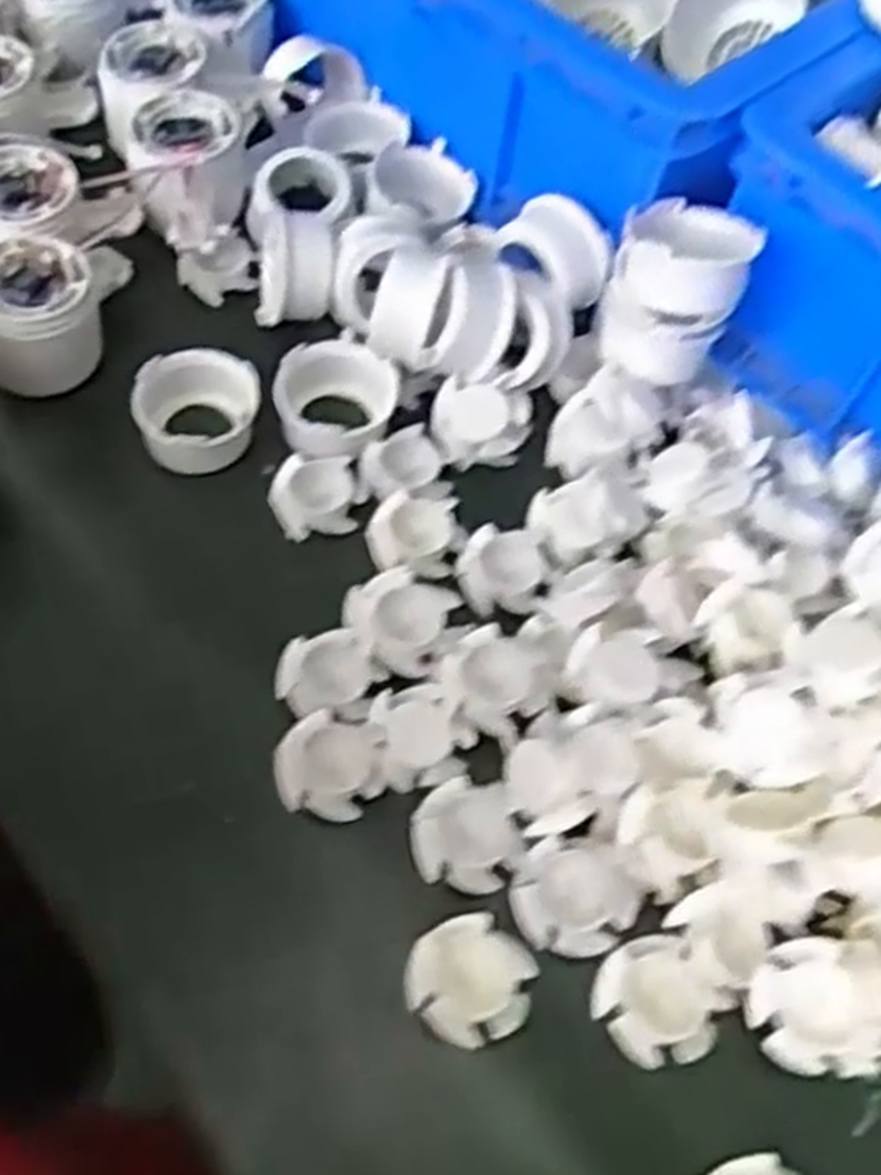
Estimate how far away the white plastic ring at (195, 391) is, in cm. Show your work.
Opposite edges: (129, 403), (261, 403)
Actual span ≈ 6.0 cm
Apparent span = 261 - 129 = 132 px
Focal length ≈ 1100 px
Distance from the camera = focal length · actual span / apparent span = 1100 · 6.0 / 132 = 50.0 cm
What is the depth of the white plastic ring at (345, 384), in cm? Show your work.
Opposite edges: (271, 396), (400, 396)
Actual span ≈ 5.8 cm
Apparent span = 400 - 271 = 129 px
Distance from the camera = focal length · actual span / apparent span = 1100 · 5.8 / 129 = 49.5 cm
